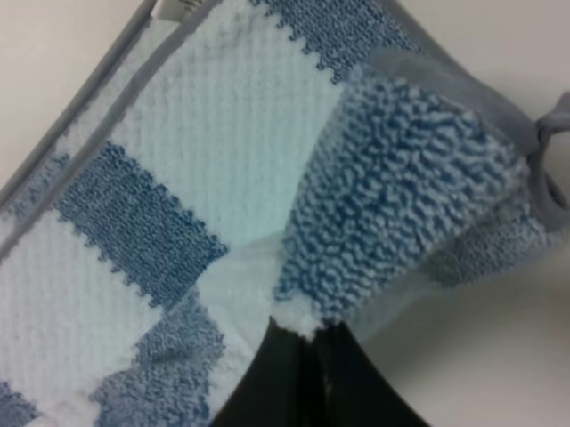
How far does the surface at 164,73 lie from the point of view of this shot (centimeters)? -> Depth: 22 centimeters.
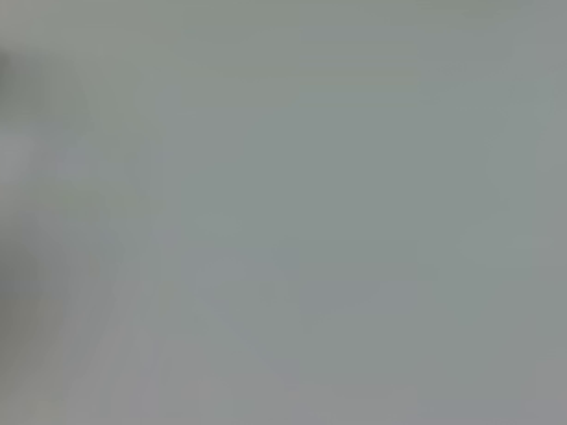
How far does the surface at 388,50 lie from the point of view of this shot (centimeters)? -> Depth: 51 centimeters.
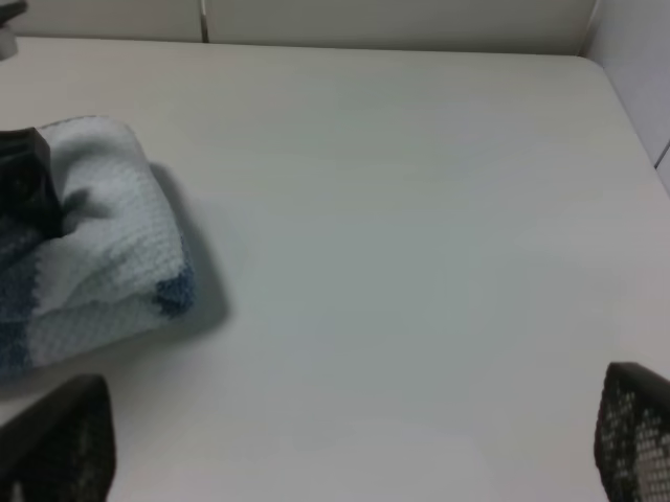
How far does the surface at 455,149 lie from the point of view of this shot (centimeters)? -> Depth: 57 centimeters.
